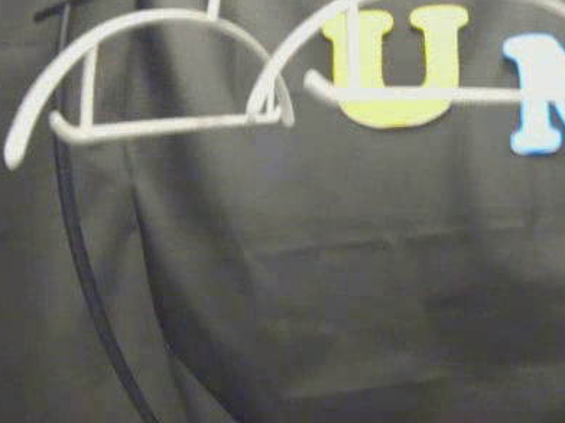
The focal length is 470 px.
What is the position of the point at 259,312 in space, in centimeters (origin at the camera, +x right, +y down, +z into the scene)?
(-6.1, 23.8, 98.2)

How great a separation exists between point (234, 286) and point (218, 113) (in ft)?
1.374

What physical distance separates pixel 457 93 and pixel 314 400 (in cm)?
81.9

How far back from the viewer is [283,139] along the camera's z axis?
977 millimetres

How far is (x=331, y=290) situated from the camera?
0.946m

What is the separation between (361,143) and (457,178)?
21.5 centimetres

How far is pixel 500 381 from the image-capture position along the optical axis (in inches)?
33.36

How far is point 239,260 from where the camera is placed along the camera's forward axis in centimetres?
99.0

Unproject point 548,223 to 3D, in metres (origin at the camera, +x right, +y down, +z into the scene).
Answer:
(0.539, 0.026, 0.824)

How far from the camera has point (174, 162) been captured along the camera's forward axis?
40.20 inches

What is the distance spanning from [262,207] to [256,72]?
34.0cm

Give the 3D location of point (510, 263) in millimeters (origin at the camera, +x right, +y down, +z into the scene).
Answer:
(458, 123, 841)

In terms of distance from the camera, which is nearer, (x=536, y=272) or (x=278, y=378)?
(x=536, y=272)

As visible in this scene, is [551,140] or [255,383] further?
[255,383]

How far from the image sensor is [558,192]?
2.680 ft

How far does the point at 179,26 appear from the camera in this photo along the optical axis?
1038 mm

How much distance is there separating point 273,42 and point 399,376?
0.884 metres

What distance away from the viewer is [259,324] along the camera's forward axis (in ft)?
3.226

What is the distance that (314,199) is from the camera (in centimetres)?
95.6

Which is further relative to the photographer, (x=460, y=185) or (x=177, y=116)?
(x=177, y=116)

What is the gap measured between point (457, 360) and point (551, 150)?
21.77 inches
